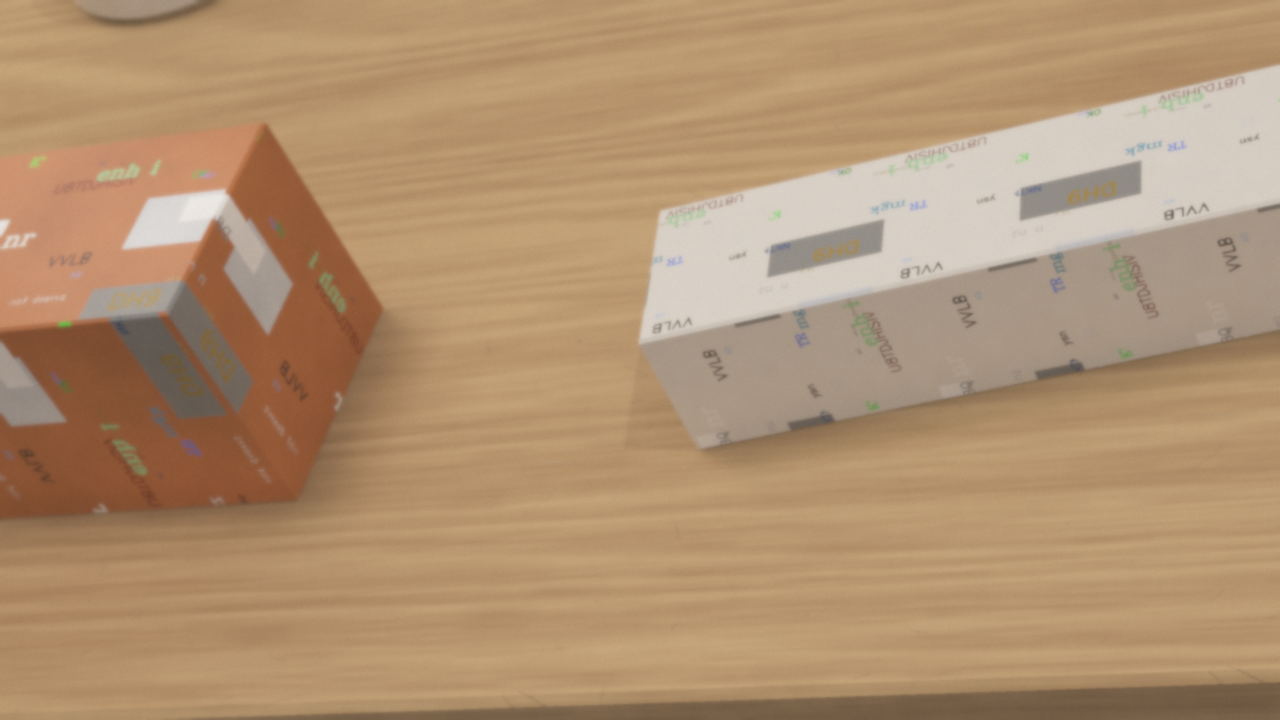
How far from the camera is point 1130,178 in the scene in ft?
2.27

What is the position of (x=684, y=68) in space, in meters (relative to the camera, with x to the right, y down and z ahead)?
(0.012, -0.080, 0.858)

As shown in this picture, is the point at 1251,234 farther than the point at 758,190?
No

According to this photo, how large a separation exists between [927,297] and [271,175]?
0.19 metres

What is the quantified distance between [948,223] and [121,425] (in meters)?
0.22

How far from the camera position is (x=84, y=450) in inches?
31.54

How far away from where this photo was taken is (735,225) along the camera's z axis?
2.417 feet

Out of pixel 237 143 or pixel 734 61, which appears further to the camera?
pixel 734 61

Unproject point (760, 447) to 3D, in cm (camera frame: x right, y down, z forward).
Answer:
(2.9, 2.1, 73.7)

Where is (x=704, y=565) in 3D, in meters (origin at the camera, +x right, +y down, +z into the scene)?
(0.015, 0.047, 0.717)

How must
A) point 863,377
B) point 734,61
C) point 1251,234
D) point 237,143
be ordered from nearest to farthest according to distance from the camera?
point 1251,234 < point 863,377 < point 237,143 < point 734,61

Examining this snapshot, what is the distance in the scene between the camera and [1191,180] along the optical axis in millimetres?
684

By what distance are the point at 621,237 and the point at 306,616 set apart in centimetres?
13.4

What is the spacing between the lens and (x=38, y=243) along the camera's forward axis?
2.602 ft

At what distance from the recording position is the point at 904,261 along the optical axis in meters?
0.70

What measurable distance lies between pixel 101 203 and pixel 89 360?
46 mm

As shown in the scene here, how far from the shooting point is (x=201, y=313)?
761mm

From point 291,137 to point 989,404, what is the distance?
0.28 m

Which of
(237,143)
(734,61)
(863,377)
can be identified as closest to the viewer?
(863,377)

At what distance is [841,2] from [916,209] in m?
0.15

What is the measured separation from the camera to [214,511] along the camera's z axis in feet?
2.63

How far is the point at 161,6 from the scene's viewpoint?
3.224ft
